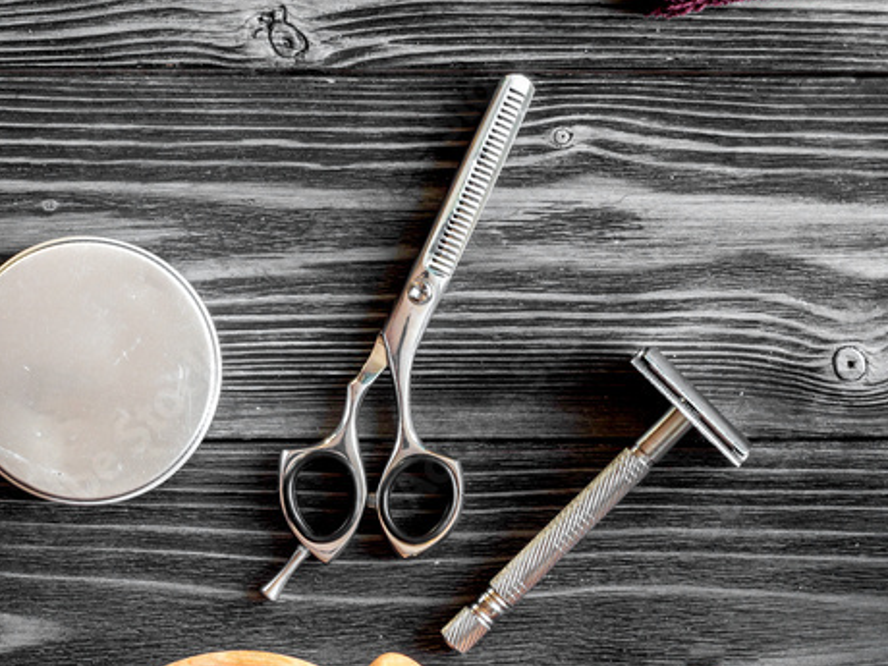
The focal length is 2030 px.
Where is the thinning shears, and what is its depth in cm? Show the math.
Location: (410, 462)
Endpoints: (278, 597), (514, 76)
Apparent span = sqrt((514 - 278)**2 + (597 - 76)**2) = 572 px
Actual span ~ 17.8 cm
Depth = focal length * actual span / apparent span = 2030 * 17.8 / 572 = 63.2 cm
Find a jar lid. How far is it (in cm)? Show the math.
Location: (85, 371)
Endpoints: (18, 253), (155, 485)
Apparent span = sqrt((155 - 18)**2 + (485 - 253)**2) = 269 px
Actual span ~ 7.9 cm
Depth = focal length * actual span / apparent span = 2030 * 7.9 / 269 = 59.6 cm
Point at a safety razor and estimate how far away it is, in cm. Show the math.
Location: (597, 497)
Endpoints: (446, 643), (701, 396)
Apparent span = sqrt((701 - 446)**2 + (643 - 396)**2) = 355 px
Actual span ~ 11.0 cm
Depth = focal length * actual span / apparent span = 2030 * 11.0 / 355 = 62.9 cm
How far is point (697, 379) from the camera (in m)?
0.646
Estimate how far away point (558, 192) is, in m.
0.643
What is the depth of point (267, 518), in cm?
64.1
